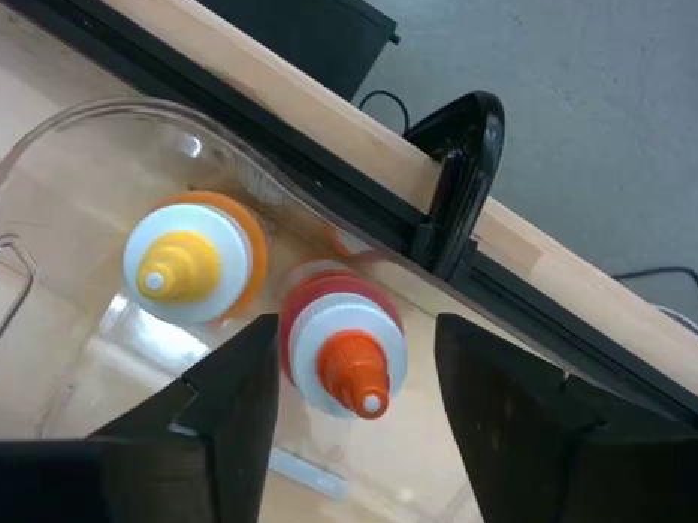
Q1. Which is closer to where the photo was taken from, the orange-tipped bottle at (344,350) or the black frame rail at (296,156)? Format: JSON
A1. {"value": "orange-tipped bottle"}

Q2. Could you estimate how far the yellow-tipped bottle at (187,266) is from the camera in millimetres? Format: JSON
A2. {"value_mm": 96}

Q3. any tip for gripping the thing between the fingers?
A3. close gently around its sides so you don't squeeze the contents out.

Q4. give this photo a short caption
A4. gripper over two squeeze bottles in a clear bin

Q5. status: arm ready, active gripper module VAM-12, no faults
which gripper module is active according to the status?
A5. VAM-12

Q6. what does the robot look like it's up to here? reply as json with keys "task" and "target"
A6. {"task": "picking up a bottle", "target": "orange-tipped bottle"}

